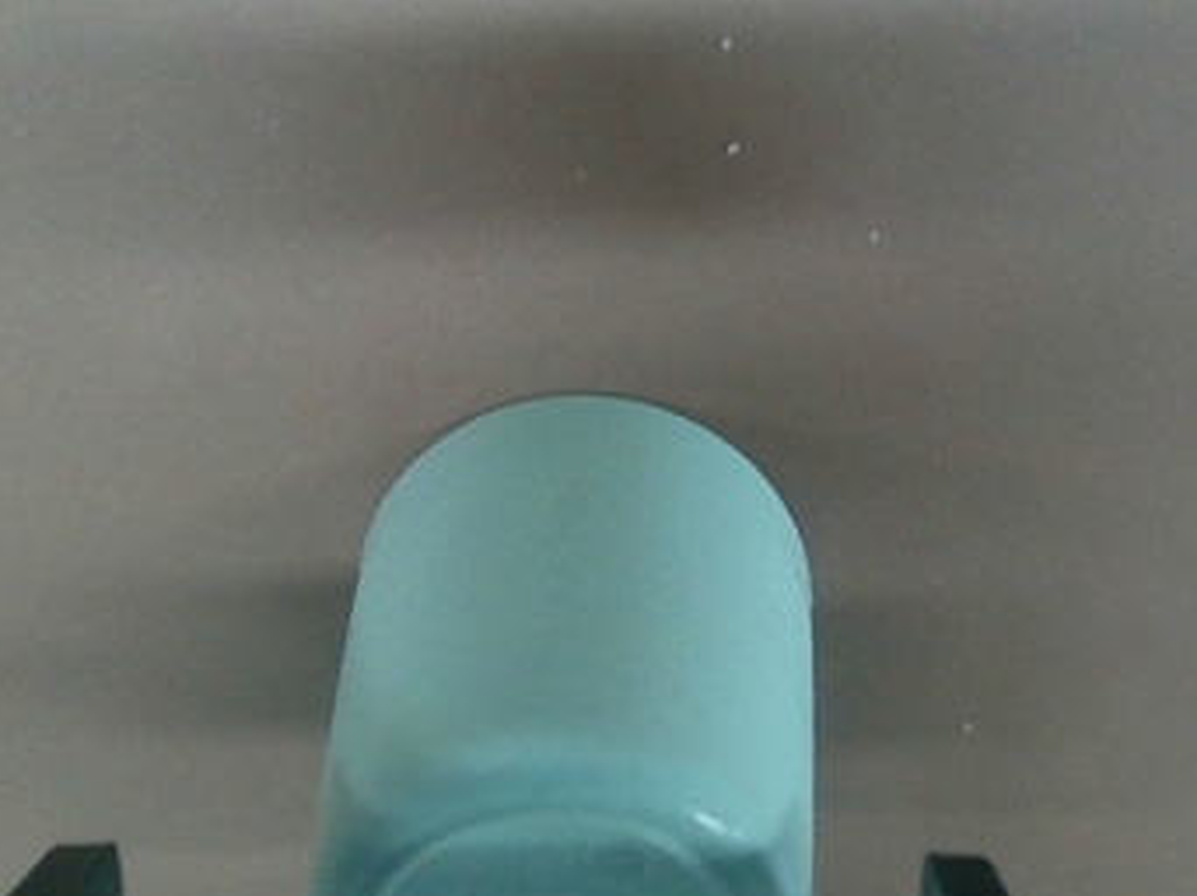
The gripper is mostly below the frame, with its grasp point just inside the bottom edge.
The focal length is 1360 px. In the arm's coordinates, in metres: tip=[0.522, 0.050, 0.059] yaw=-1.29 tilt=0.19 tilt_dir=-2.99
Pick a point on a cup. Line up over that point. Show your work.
Cup: at (565, 792)
Going straight down, the gripper lands at: (535, 887)
Gap right in the picture: about 0.006 m
Gap up in the picture: about 0.026 m
Picture right, in the arm's axes = (cos(yaw), sin(yaw)) = (cos(-1.29), sin(-1.29)) = (0.277, -0.961)
Picture up, in the arm's axes = (-sin(yaw), cos(yaw)) = (0.961, 0.277)
Move = gap right * picture right + gap up * picture up = 0.006 * (0.277, -0.961) + 0.026 * (0.961, 0.277) = (0.027, 0.001) m
Goal = tip + move = (0.522, 0.050) + (0.027, 0.001) = (0.549, 0.051) m
Length of the move = sqrt(0.027^2 + 0.001^2) = 0.027 m
Lined up before the move (within 0.02 m)? 0.027 >= 0.02, so no
